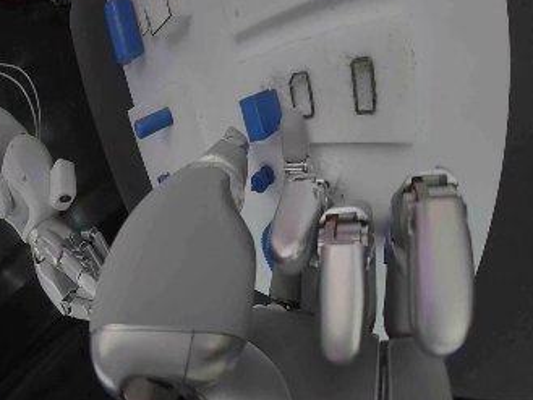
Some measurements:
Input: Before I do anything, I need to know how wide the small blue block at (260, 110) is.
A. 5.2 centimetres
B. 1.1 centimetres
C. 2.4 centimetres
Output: C. 2.4 centimetres
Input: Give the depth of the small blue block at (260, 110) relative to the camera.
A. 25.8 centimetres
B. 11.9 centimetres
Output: B. 11.9 centimetres
